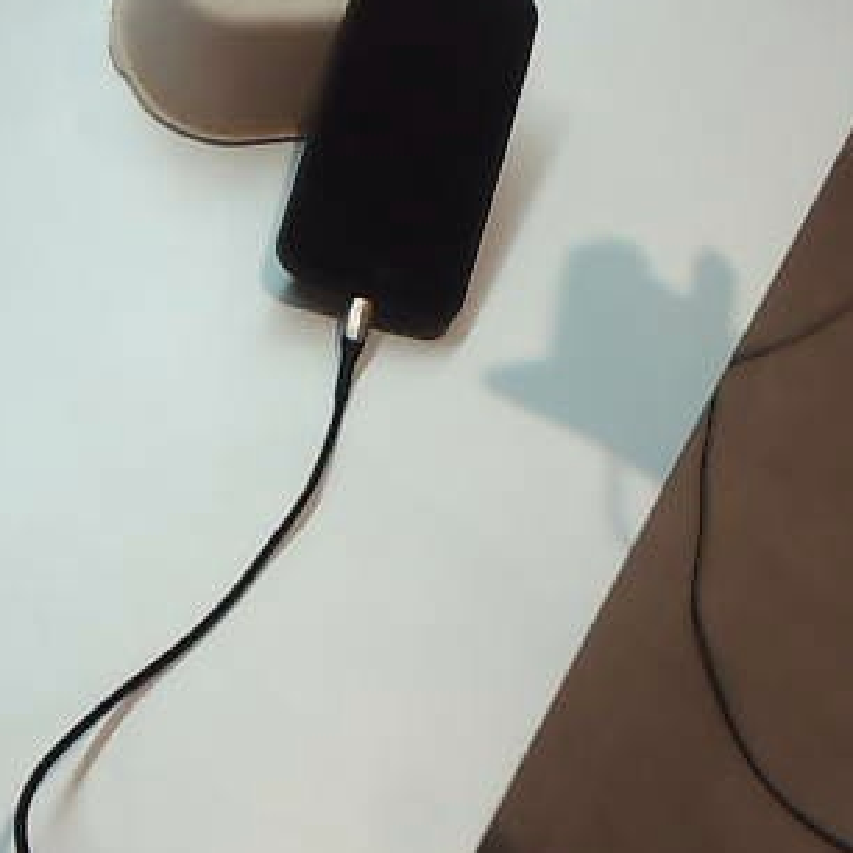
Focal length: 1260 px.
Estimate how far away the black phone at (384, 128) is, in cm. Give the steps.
Real span ≈ 8.0 cm
Edge pixels: (316, 109), (499, 160)
Span in pixels = √((499 − 316)² + (160 − 109)²) = 190 px
Distance from the camera = focal length × real span ÷ span in pixels = 1260 × 8.0 ÷ 190 = 53.1 cm
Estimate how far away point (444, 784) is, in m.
0.426
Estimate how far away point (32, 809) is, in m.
0.393
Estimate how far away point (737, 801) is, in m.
1.261
